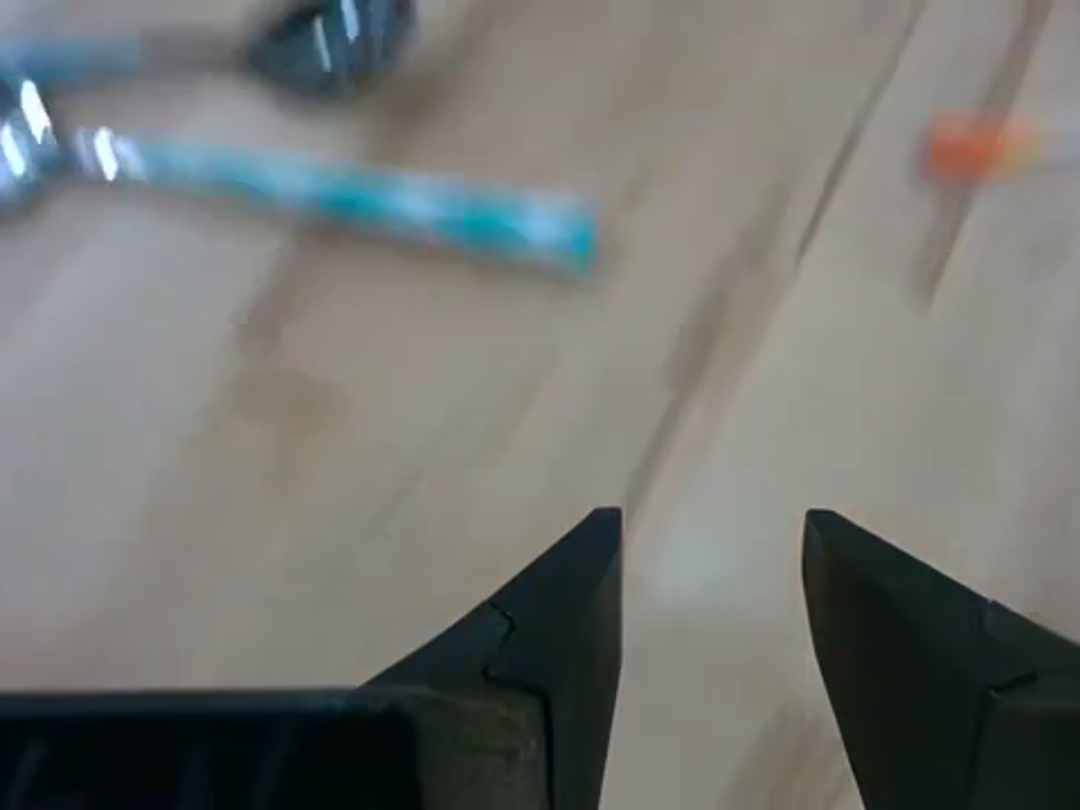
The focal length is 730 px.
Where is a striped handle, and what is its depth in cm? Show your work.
Pixel: (516, 226)
Edges: (77, 135), (595, 242)
Apparent span = sqrt((595 - 77)^2 + (242 - 135)^2) = 529 px
Actual span: about 14.3 cm
Distance = focal length * actual span / apparent span = 730 * 14.3 / 529 = 19.7 cm
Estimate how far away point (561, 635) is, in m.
0.067
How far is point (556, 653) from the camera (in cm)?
6.4
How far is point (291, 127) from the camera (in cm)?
20.9
